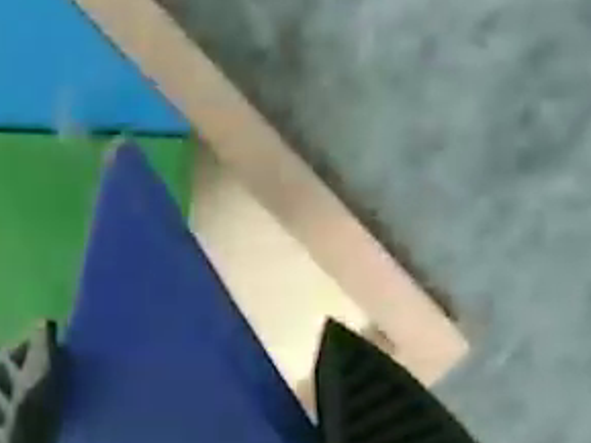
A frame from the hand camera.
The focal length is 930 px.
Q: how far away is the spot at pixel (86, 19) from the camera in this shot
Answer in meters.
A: 0.136 m
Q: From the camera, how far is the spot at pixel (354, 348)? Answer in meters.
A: 0.121 m
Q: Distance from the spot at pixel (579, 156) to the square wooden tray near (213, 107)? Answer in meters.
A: 0.061 m
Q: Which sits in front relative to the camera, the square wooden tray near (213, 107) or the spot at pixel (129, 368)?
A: the spot at pixel (129, 368)
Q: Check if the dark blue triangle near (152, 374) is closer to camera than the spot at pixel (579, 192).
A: yes
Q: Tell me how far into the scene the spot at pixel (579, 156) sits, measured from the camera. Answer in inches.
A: 6.2 in
